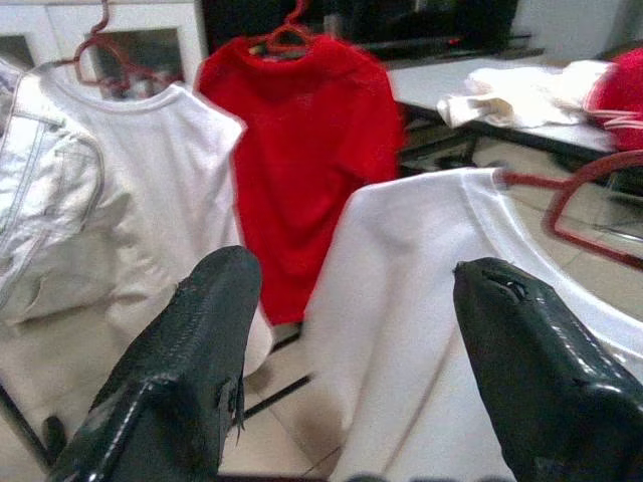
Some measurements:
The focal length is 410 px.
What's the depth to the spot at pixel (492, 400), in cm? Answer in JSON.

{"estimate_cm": 8}

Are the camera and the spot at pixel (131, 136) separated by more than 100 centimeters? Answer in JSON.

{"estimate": false}

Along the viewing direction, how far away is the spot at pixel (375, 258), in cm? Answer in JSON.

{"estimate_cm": 44}

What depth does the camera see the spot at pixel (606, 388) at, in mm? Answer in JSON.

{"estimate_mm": 59}

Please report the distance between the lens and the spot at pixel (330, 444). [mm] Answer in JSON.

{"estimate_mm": 927}

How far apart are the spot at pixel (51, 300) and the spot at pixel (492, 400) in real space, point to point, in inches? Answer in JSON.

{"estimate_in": 25}

